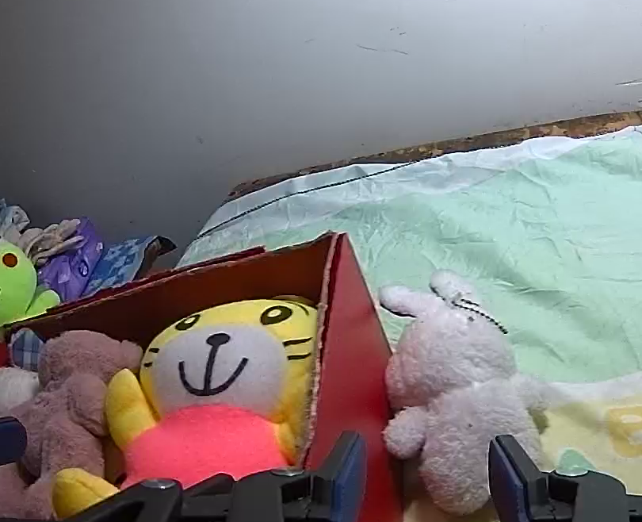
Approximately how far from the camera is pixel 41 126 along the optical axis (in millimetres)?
860

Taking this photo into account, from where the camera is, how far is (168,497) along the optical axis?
0.087 m

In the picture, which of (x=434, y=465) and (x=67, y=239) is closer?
(x=434, y=465)

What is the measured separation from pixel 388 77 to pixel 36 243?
492 millimetres

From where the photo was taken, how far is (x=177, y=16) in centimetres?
70.9

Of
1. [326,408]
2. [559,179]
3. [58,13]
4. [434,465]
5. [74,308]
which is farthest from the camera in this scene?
[58,13]

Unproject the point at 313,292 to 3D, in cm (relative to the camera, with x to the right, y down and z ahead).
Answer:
(-0.5, 1.9, 35.9)

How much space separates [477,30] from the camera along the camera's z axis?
2.076ft

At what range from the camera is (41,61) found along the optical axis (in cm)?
79.2

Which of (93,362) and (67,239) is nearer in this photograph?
(93,362)

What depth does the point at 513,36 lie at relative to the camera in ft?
2.048

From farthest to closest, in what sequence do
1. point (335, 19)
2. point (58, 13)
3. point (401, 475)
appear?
point (58, 13)
point (335, 19)
point (401, 475)

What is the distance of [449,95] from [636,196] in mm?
284

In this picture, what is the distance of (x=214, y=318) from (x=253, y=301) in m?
0.026

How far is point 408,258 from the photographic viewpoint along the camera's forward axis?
528 millimetres

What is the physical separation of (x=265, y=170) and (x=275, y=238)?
194mm

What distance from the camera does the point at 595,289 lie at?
404mm

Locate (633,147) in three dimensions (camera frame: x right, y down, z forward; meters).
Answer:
(0.300, -0.116, 0.513)

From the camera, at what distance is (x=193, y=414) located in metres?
0.279

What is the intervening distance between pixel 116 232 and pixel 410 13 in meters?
0.586

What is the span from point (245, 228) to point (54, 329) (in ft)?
1.049

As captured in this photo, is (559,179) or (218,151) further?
(218,151)

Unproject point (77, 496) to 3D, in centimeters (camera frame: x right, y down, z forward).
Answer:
(-11.3, 10.0, 23.3)
